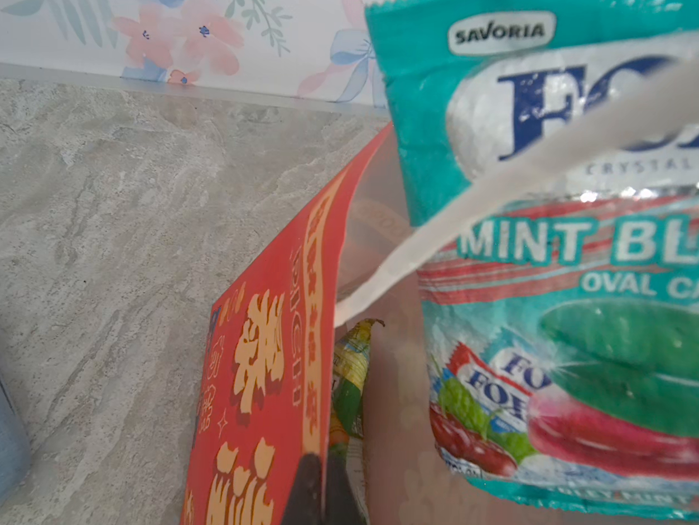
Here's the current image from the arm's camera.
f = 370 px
Of the spot at pixel 646,350 and the spot at pixel 161,151, which lies nearer to the camera? Answer: The spot at pixel 646,350
Which is the far one, the spot at pixel 43,15 or the spot at pixel 487,254? Answer: The spot at pixel 43,15
Give me the difference in range between the spot at pixel 144,320 and the spot at pixel 615,426, the first being farther. A rough figure will do. Answer: Approx. 10 inches
How far from the camera would you say the spot at pixel 109,327 is? A rough figure will do. Answer: Approx. 12 inches
Measure the spot at pixel 161,151 to the spot at pixel 646,350, straight line. A rough figure will do. Answer: Approx. 18 inches
The spot at pixel 43,15 and the spot at pixel 487,254: distance? A rough figure will do. Answer: Approx. 21 inches
